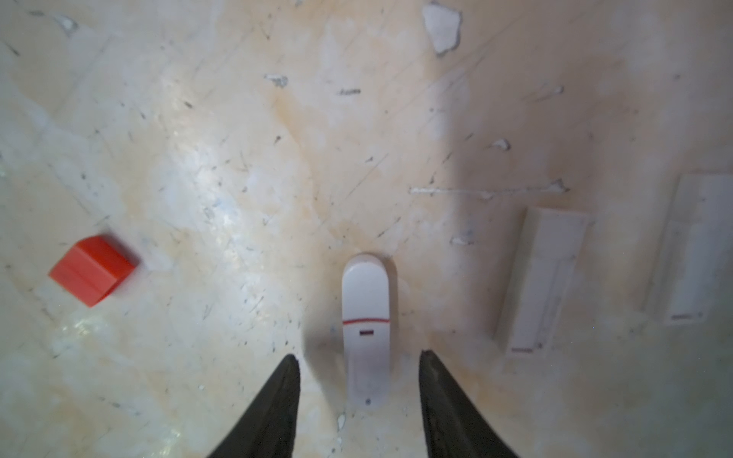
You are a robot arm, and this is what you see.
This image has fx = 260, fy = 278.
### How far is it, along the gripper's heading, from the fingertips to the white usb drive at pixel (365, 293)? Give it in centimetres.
1.1 centimetres

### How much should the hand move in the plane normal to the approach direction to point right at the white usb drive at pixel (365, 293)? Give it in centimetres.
right: 0.2 centimetres; up: 2.4 centimetres

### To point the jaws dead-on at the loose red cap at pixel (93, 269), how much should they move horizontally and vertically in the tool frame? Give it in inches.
left: 3.5 inches; up: 1.4 inches

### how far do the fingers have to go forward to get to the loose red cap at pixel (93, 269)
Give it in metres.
0.006 metres

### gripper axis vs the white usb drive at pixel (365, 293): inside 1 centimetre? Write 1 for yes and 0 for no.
0

